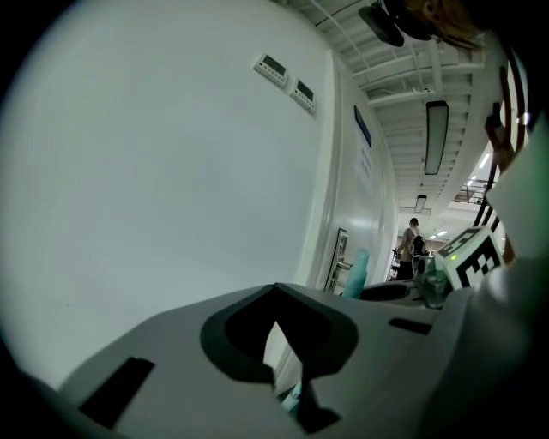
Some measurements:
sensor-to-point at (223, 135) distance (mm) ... 190
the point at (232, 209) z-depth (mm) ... 216
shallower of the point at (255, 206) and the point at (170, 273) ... point at (170, 273)
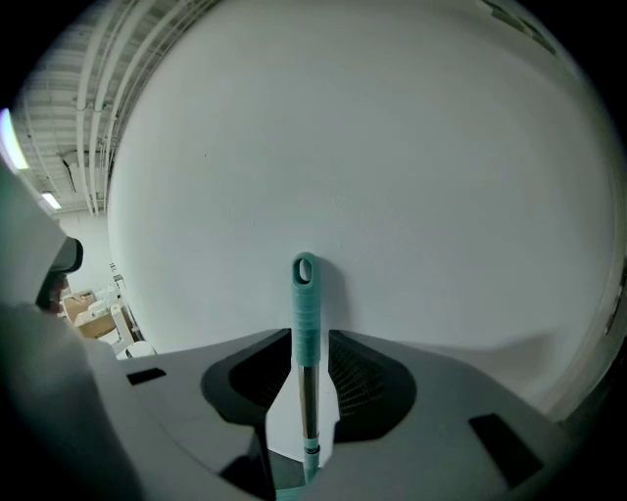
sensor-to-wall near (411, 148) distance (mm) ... 84
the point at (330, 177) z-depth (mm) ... 107
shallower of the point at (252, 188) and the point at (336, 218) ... point at (336, 218)
